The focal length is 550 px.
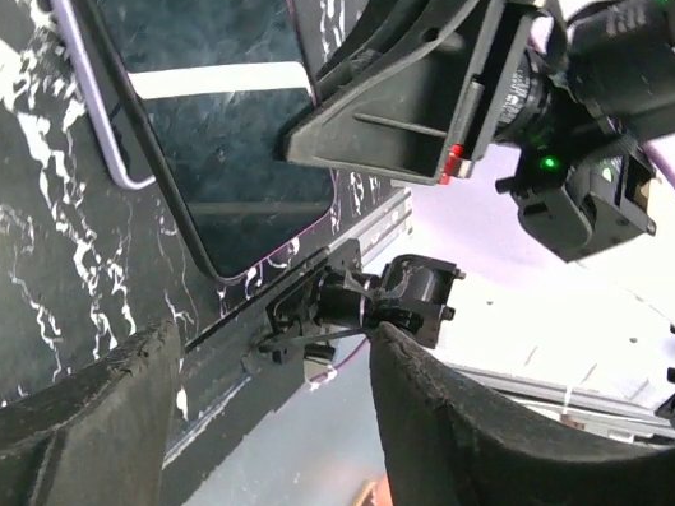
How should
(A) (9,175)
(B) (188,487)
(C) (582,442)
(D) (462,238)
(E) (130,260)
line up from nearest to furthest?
(C) (582,442), (A) (9,175), (E) (130,260), (B) (188,487), (D) (462,238)

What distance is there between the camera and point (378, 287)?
573mm

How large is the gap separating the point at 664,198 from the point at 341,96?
0.257 metres

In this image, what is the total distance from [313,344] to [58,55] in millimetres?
391

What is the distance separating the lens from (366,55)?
25.2cm

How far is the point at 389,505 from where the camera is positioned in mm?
856

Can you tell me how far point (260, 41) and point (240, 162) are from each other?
0.045m

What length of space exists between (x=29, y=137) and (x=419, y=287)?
364 millimetres

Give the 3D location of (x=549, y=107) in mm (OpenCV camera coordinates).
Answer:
(111, -77, 305)

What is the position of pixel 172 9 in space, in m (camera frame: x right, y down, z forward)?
(-0.053, -0.078, 0.173)

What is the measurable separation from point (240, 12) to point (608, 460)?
0.184 meters

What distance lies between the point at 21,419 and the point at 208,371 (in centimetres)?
39.9

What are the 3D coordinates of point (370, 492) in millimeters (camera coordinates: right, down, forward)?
(48, 356, 820)

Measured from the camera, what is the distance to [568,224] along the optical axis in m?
0.347

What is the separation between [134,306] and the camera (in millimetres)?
373

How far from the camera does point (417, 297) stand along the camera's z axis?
0.535 meters

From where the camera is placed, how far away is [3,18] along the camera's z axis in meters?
0.272

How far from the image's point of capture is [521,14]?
24.9cm

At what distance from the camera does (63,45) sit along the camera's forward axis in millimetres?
304

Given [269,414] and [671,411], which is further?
[269,414]

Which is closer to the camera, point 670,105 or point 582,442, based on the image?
point 582,442

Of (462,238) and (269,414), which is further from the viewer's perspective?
(462,238)

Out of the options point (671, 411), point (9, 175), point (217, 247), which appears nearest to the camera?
point (217, 247)
